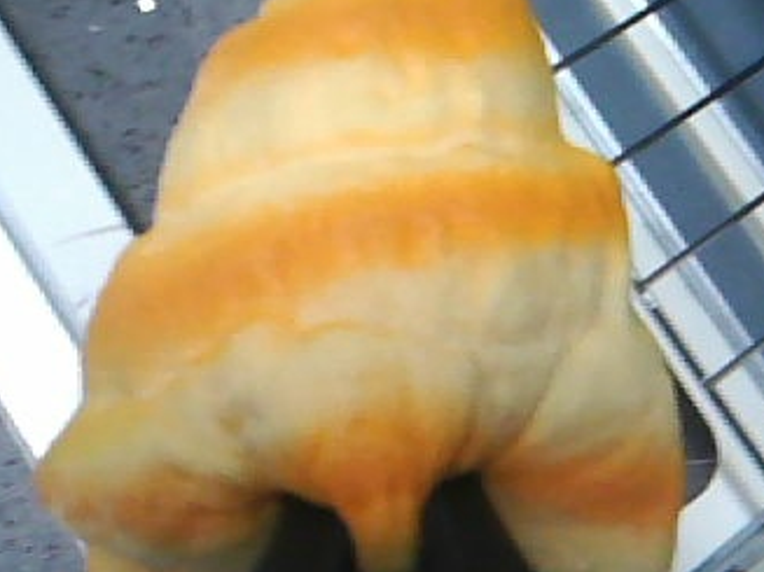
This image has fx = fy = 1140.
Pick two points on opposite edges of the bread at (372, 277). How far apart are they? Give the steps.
Physical size ≈ 5.5 cm
Edges: (104, 293), (626, 262)
Size in the image = √((626 - 104)² + (293 - 262)²) = 523 px
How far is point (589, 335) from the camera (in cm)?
11.5
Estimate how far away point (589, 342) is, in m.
0.115
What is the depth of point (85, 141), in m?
0.281
